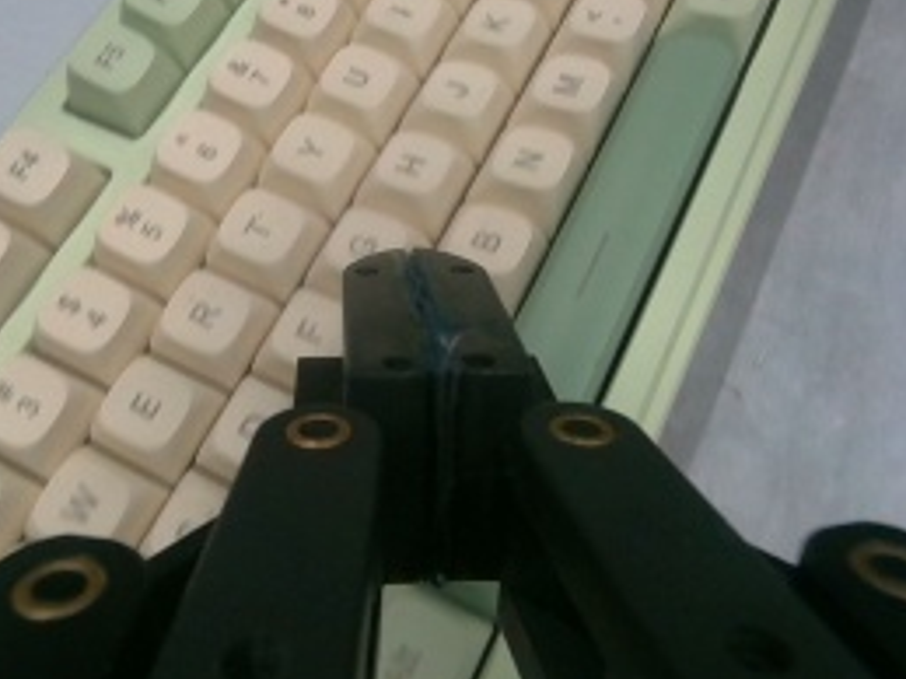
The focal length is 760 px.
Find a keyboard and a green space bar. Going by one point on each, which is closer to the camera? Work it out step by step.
Keyboard: at (508, 106), depth ≈ 14.7 cm
Green space bar: at (582, 306), depth ≈ 12.6 cm
Compare the depths: 12.6 < 14.7
Closer to the camera: green space bar
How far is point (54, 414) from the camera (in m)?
0.12
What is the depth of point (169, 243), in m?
0.14
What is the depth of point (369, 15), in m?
0.15
